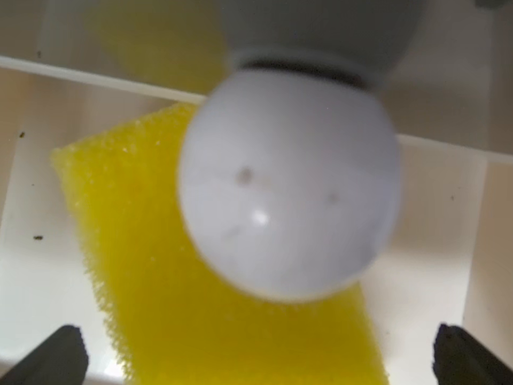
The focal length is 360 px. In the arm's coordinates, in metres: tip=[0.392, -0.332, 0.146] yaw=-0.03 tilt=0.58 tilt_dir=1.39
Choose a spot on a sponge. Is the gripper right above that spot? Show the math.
Sponge: pixel (256, 382)
Spot straight below the gripper: (262, 338)
Offset right in the picture ≈ -0.002 m
Offset up in the picture ≈ -0.011 m
Picture right, in the arm's axes = (cos(yaw), sin(yaw)) = (cos(-0.03), sin(-0.03)) = (1.000, -0.030)
Picture up, in the arm's axes = (-sin(yaw), cos(yaw)) = (0.030, 1.000)
Move = offset right × picture right + offset up × picture up = -0.002 × (1.000, -0.030) + (-0.011) × (0.030, 1.000) = (-0.002, -0.011) m
Goal = tip + move = (0.392, -0.332) + (-0.002, -0.011) = (0.390, -0.343) m
Length of the move = √((-0.002)² + (-0.011)²) = 0.011 m
Lined up (within 0.02 m)? 0.011 < 0.02, so yes
